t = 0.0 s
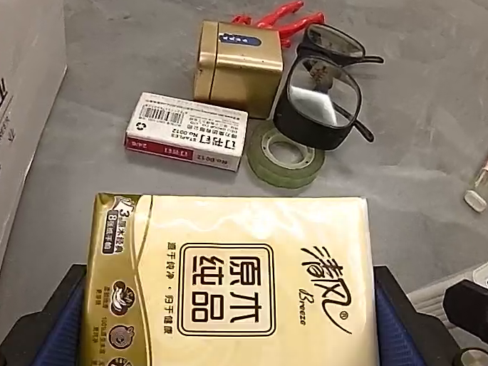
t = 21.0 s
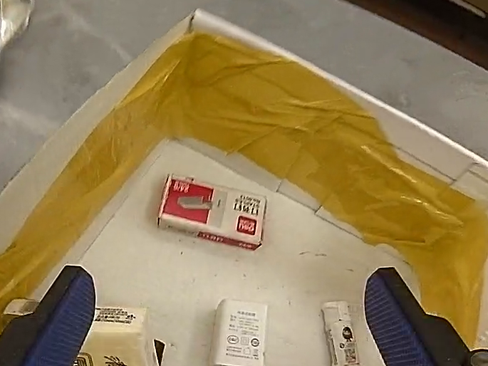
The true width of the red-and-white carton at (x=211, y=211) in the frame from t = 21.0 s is 4 centimeters.
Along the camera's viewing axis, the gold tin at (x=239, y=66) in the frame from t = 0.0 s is 25 centimeters out.
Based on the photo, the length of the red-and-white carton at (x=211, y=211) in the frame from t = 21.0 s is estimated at 7 centimeters.
